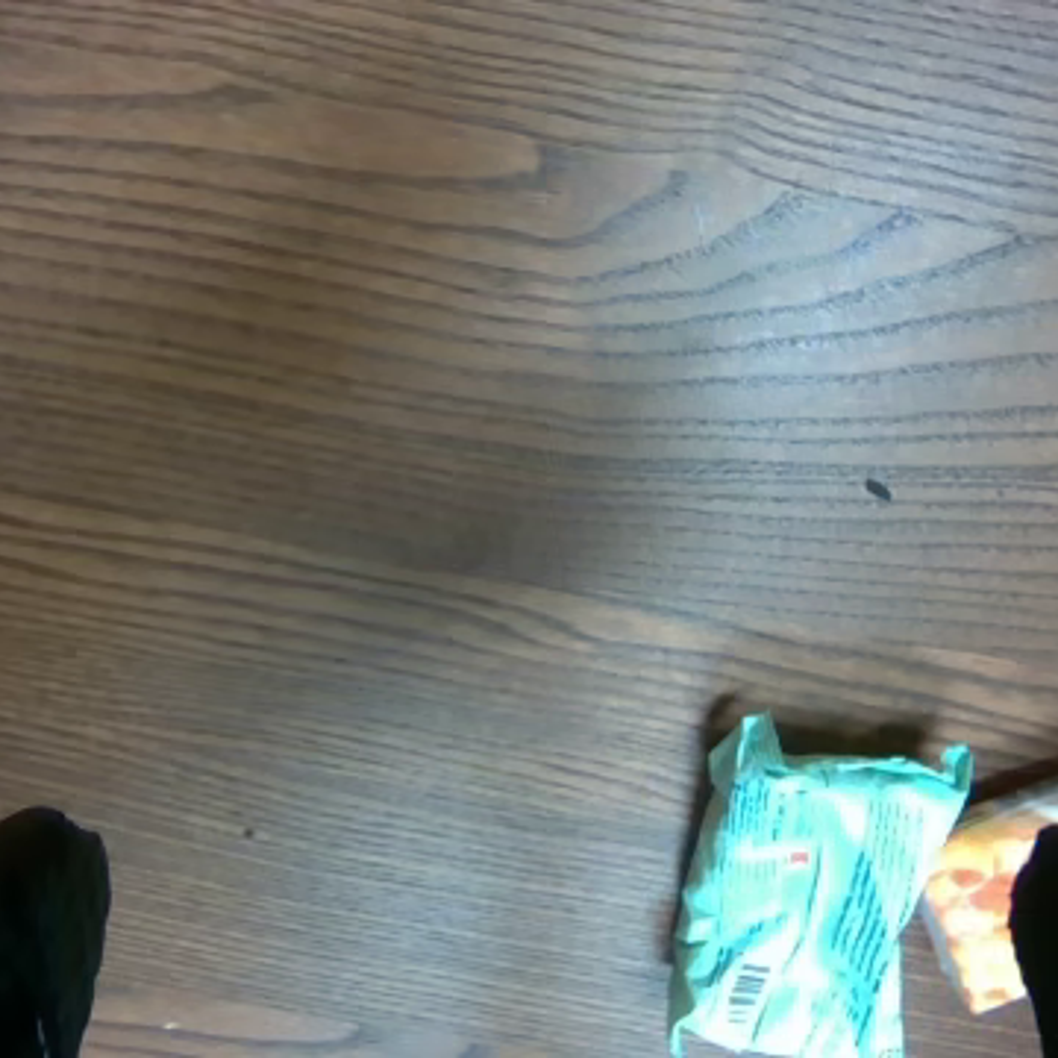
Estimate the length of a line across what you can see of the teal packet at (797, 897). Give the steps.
Actual size ≈ 6.4 cm
Endpoints: (687, 879), (908, 915)
Apparent size = √((908 − 687)² + (915 − 879)²) = 224 px
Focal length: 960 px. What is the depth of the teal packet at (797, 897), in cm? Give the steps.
Depth = focal length × actual size ÷ apparent size = 960 × 6.4 ÷ 224 = 27.4 cm
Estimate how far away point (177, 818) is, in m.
0.301
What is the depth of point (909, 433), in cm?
26.9
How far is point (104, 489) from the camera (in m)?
0.276
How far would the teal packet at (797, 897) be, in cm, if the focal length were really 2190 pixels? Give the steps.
Depth = focal length × actual size ÷ apparent size = 2190 × 6.4 ÷ 224 = 62.6 cm
